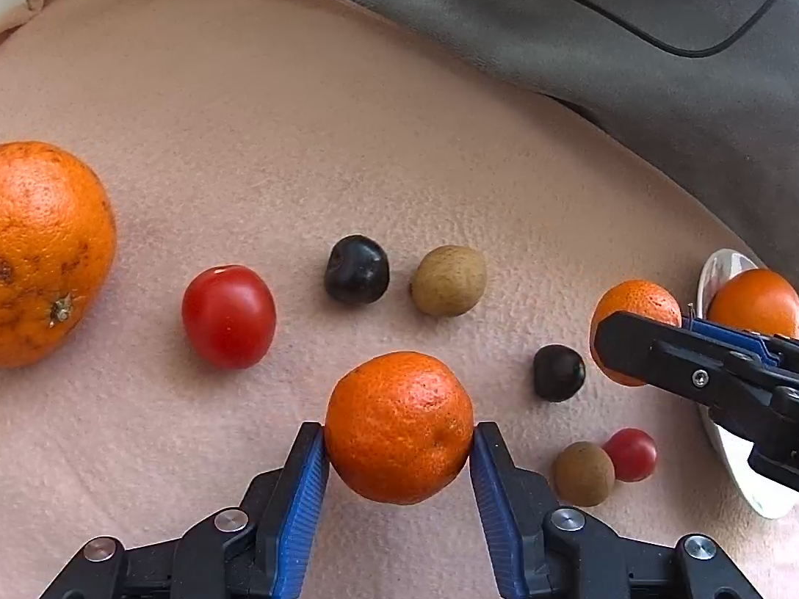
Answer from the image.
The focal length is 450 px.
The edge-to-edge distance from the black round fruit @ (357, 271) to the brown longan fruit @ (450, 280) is 1 cm.
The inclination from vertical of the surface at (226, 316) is 67°.
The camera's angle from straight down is 30°.
